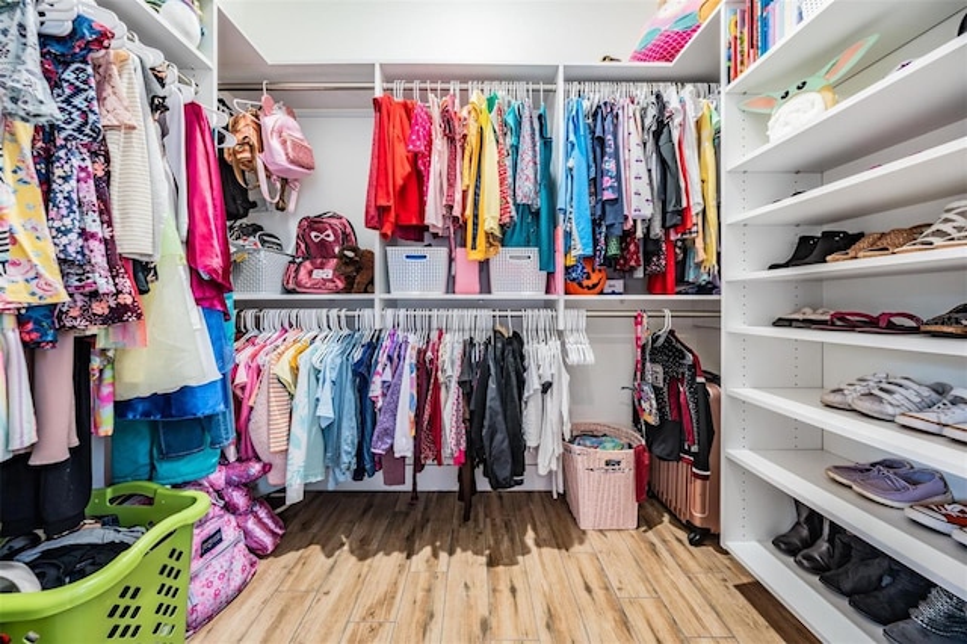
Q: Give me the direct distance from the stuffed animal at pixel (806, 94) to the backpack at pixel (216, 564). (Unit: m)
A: Around 2.00 m.
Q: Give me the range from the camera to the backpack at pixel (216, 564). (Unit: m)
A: Around 1.40 m.
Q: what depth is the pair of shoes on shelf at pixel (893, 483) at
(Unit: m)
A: Around 1.26 m.
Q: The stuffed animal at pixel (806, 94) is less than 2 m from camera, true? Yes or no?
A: Yes.
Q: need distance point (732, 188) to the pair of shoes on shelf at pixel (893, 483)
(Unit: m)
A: Around 0.90 m.
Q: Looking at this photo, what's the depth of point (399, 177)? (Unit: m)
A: Around 1.79 m.
